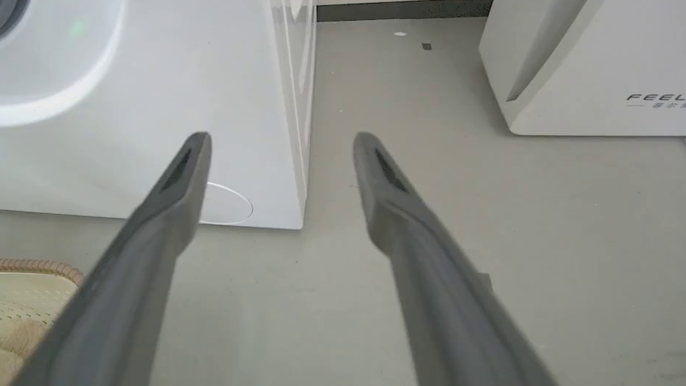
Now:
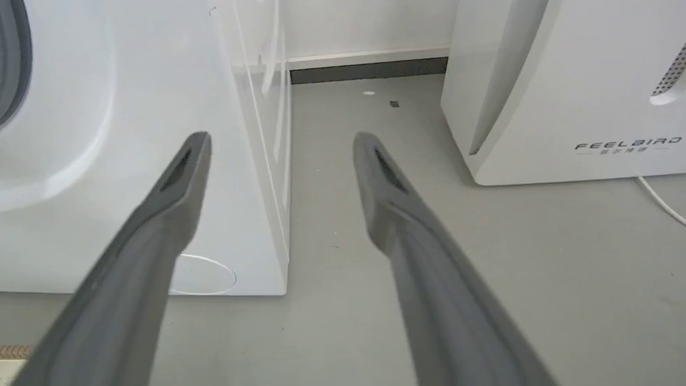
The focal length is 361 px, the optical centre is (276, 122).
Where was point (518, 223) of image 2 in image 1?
[552, 175]
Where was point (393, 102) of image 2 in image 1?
[425, 45]
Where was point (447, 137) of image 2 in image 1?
[482, 83]
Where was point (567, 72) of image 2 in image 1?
[640, 8]
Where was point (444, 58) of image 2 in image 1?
[489, 0]
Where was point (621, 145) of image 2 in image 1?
[679, 99]
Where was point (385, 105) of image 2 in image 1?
[416, 47]
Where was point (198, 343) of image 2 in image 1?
[212, 270]
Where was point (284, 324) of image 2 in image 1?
[298, 258]
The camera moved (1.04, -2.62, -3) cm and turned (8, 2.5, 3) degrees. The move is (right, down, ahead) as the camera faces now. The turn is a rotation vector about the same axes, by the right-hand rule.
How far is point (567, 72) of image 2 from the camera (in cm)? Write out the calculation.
In image 1: (640, 8)
Lens distortion: too large to triangulate
Estimated depth ≈ 40.7 cm
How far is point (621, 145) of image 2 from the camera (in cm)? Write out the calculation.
In image 1: (679, 99)
Lens distortion: too large to triangulate
Estimated depth ≈ 48.7 cm
